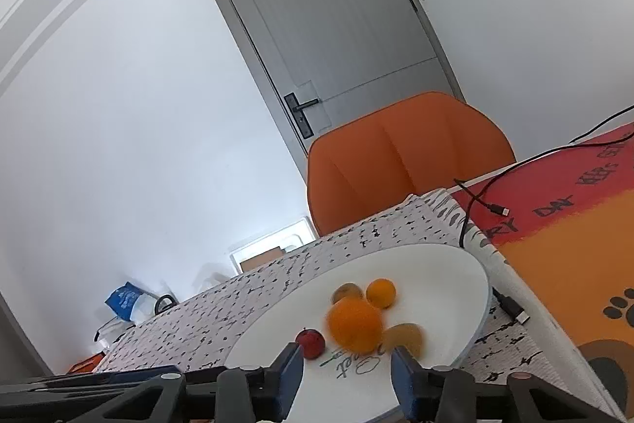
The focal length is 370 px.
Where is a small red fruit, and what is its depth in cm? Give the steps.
Position in the image: (311, 340)
Endpoints: (304, 330), (319, 356)
Apparent size = sqrt((319 - 304)^2 + (356 - 330)^2) = 30 px
Physical size: about 2.4 cm
Distance from the camera = focal length * physical size / apparent size = 370 * 2.4 / 30 = 29.6 cm
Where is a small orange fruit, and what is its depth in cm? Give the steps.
Position in the image: (355, 322)
Endpoints: (341, 346), (369, 303)
Apparent size = sqrt((369 - 341)^2 + (346 - 303)^2) = 51 px
Physical size: about 3.7 cm
Distance from the camera = focal length * physical size / apparent size = 370 * 3.7 / 51 = 26.8 cm
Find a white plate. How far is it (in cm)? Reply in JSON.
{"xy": [347, 395], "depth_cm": 23.2}
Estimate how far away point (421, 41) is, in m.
1.505
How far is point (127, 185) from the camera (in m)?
1.746
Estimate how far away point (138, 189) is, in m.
1.761
